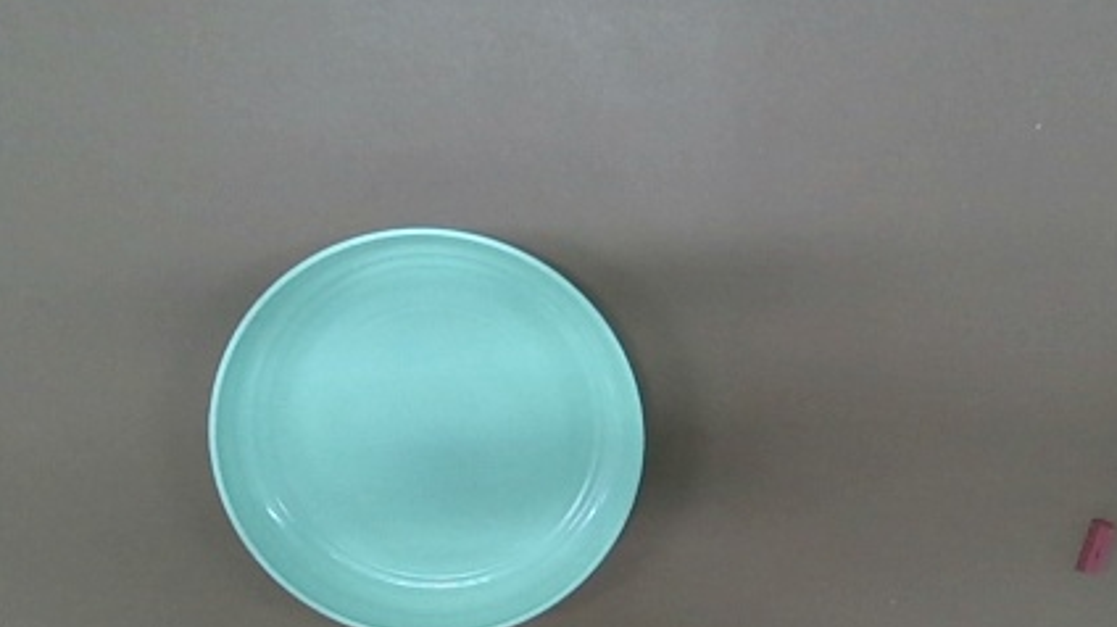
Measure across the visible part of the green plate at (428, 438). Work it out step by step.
True size ≈ 19.7 cm
Edge pixels: (212, 434), (641, 434)
Apparent size = 641 − 212 = 429 px
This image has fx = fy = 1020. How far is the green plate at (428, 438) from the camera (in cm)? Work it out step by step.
Depth = focal length × true size ÷ apparent size = 1020 × 19.7 ÷ 429 = 46.8 cm
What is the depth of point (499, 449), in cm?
49.0
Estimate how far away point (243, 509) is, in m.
0.472
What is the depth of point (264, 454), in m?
0.478
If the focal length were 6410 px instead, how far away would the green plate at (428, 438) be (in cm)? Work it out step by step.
Depth = focal length × true size ÷ apparent size = 6410 × 19.7 ÷ 429 = 294.4 cm
